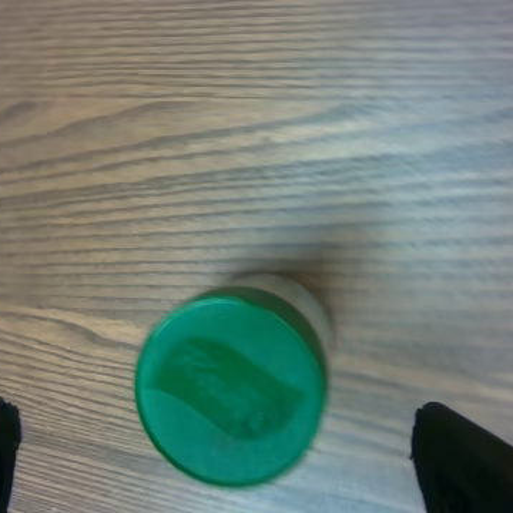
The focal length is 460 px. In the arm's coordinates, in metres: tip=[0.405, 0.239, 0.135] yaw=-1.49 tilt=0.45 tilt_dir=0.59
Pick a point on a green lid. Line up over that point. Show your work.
Green lid: pixel (231, 365)
Spot straight below the gripper: (261, 363)
Gap right in the image ≈ -0.009 m
Gap up in the image ≈ -0.001 m
Image right, in the arm's axes = (cos(yaw), sin(yaw)) = (cos(-1.49), sin(-1.49)) = (0.081, -0.997)
Image up, in the arm's axes = (-sin(yaw), cos(yaw)) = (0.997, 0.081)
Move = gap right * image right + gap up * image up = -0.009 * (0.081, -0.997) + (-0.001) * (0.997, 0.081) = (-0.002, 0.009) m
Target = tip + move = (0.405, 0.239) + (-0.002, 0.009) = (0.403, 0.248) m
Length of the move = sqrt((-0.002)^2 + 0.009^2) = 0.009 m
Already lined up (within 0.02 m)? 0.009 < 0.02, so yes
